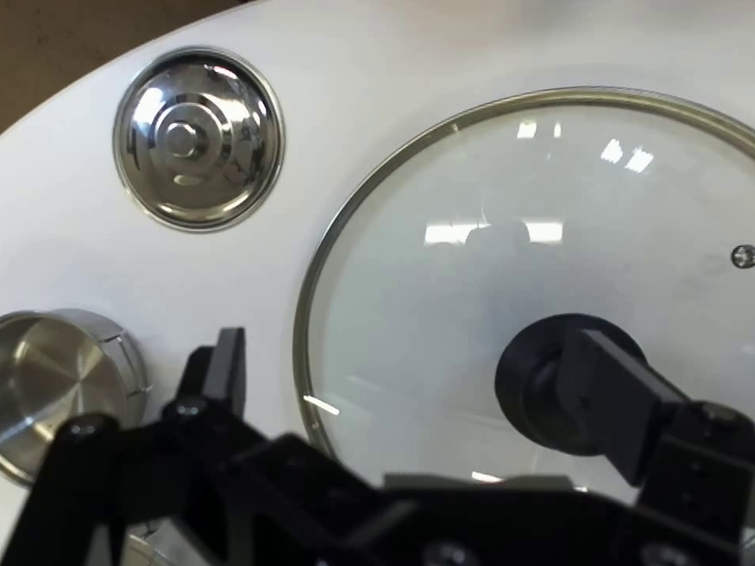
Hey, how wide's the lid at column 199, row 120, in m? 0.092m
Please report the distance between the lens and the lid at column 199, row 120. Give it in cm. 29.5cm
